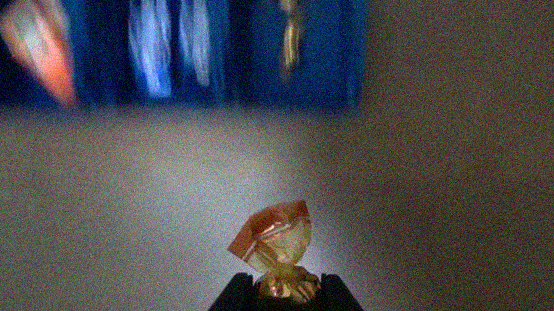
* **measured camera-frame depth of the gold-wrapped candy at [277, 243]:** 3.5 inches.
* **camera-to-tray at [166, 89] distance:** 11.4 inches.
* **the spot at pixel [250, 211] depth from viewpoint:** 12.2 inches.
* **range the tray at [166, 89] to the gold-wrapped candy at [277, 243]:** 9.1 inches.
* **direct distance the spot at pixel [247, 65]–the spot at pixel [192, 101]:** 2.2 inches.
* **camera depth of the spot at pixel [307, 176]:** 12.1 inches.
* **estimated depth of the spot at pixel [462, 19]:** 12.1 inches.
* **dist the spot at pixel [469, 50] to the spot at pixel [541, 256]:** 7.6 inches.
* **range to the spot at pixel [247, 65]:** 12.0 inches.
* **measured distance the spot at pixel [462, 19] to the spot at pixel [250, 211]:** 9.9 inches.
